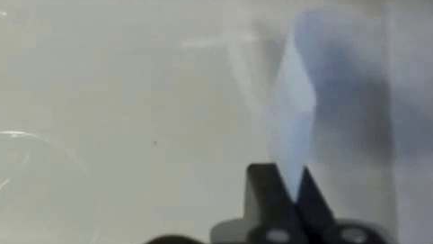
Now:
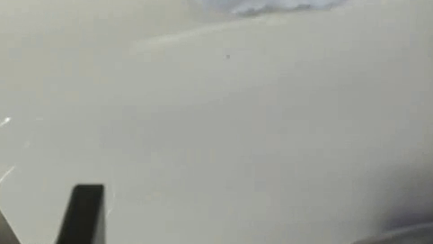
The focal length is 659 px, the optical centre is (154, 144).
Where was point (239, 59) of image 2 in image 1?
[163, 150]
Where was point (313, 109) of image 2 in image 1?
hidden
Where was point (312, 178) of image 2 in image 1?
out of view
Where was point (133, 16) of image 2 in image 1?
[50, 85]
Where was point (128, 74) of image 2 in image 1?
[48, 144]
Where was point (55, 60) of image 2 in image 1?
out of view
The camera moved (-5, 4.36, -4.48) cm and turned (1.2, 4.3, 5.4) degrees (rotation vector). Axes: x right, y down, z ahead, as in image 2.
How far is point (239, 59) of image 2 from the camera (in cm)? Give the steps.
In image 1: (163, 150)
Lens distortion: small
Corrected for the turn = (163, 150) rotated by (-1.2, -4.3, -5.4) degrees = (115, 165)
Disparity in x = 115 - 239 = -124 px
Pixels from centre = 115 - 154 = -39 px
Depth = (focal length * move right - pixels from centre * move ahead) / disparity = (659 * (-5) - (-39) * (-4.48)) / (-124) = (-3295 - 174.72) / (-124) = -3469.72 / (-124) = 28.0 cm
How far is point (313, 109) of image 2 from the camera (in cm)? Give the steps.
In image 1: hidden, so can't triangulate
Estimated depth ~ 28.2 cm
